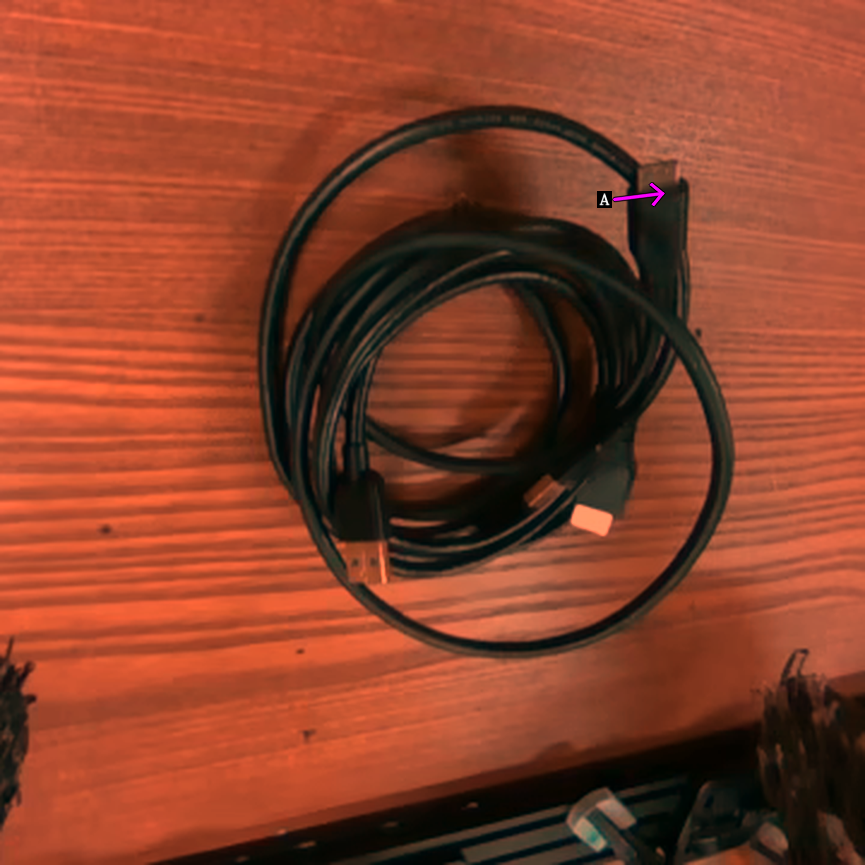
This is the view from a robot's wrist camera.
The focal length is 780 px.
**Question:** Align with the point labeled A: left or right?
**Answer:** Right.

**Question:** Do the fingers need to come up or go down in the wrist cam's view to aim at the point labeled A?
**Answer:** Up.

